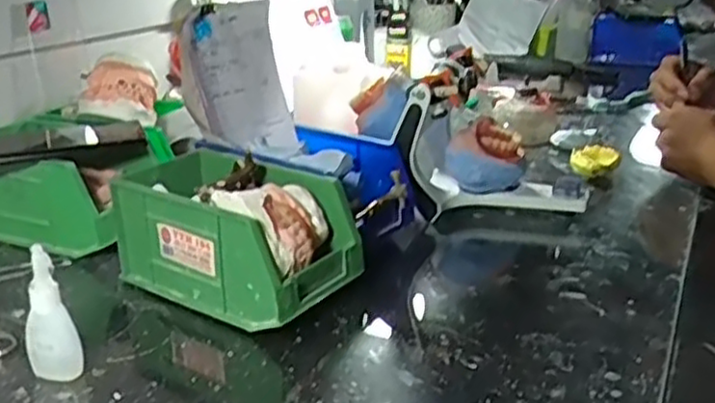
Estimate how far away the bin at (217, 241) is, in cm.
56.4
